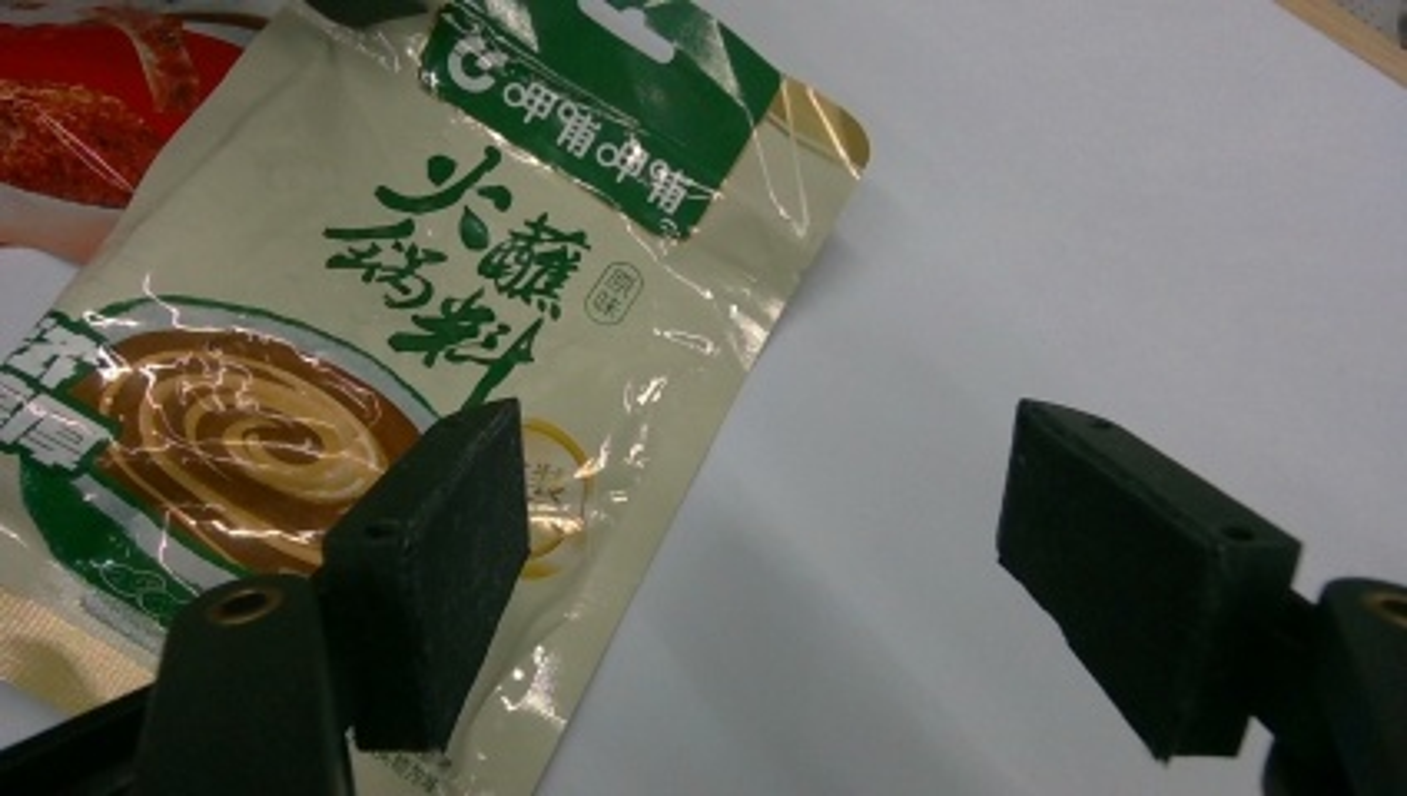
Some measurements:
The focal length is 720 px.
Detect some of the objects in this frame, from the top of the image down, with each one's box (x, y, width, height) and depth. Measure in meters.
- green and beige sauce packet: [0, 0, 869, 793]; 0.140 m
- red food packet: [0, 0, 272, 265]; 0.144 m

